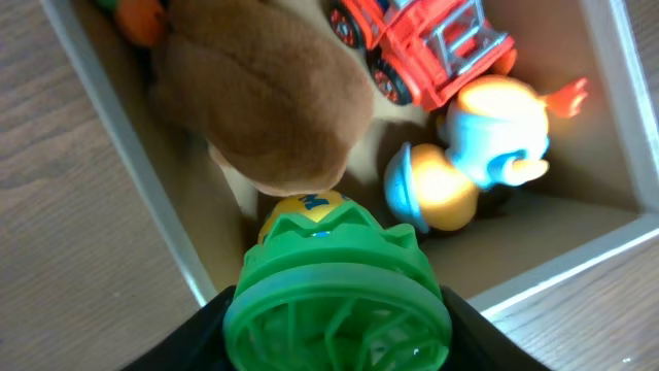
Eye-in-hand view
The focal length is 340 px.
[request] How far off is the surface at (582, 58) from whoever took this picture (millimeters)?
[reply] Estimated at 153 millimeters.
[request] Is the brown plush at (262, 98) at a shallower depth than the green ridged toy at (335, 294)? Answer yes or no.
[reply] no
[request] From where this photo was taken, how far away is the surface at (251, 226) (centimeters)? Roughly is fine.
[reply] The camera is 22 centimeters from the surface at (251, 226).
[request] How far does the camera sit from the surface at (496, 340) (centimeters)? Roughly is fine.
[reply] The surface at (496, 340) sits about 6 centimeters away.
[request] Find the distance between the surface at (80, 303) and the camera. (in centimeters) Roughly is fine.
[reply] The surface at (80, 303) sits about 22 centimeters away.
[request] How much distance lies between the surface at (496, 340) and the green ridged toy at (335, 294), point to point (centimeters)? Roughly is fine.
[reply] About 3 centimeters, straight-line.
